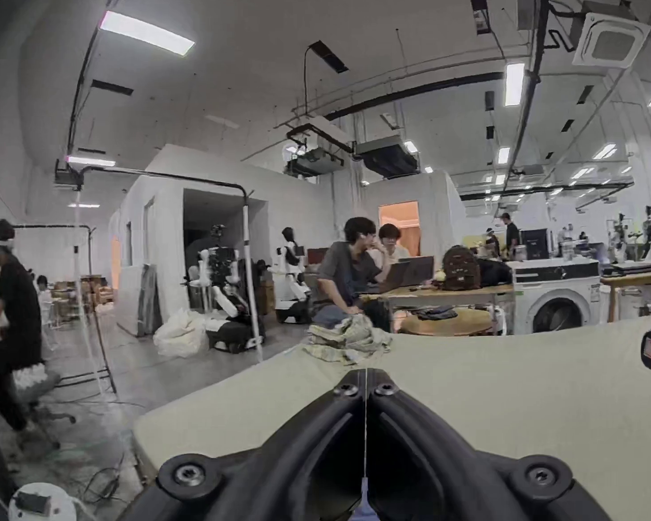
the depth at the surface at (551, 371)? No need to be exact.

roughly 0.5 m

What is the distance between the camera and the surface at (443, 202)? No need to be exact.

roughly 5.8 m

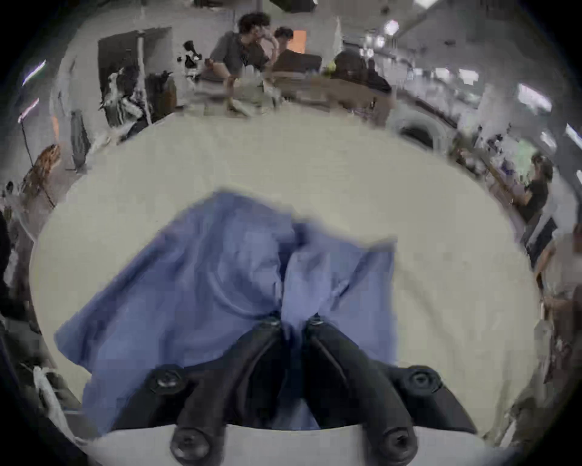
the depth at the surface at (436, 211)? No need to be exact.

roughly 0.3 m

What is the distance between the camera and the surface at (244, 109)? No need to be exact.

roughly 0.4 m

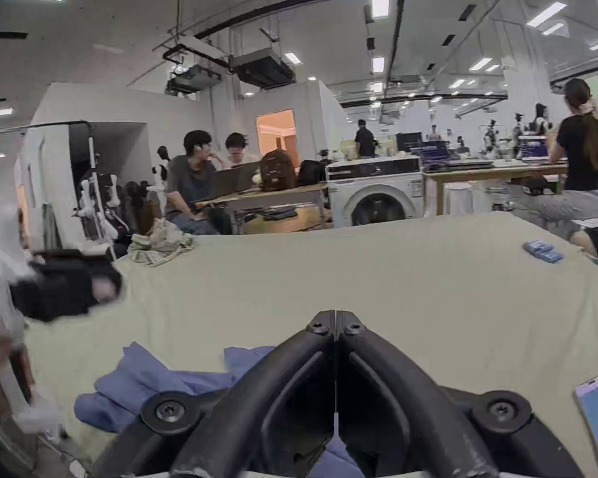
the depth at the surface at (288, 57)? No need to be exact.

roughly 6.4 m

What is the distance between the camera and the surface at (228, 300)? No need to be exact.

roughly 0.6 m

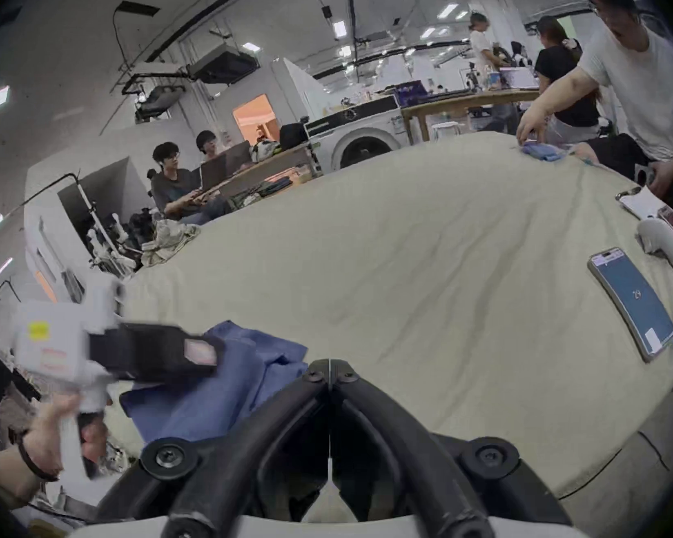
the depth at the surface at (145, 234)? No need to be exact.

roughly 3.7 m

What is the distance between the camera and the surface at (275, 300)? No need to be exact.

roughly 0.3 m

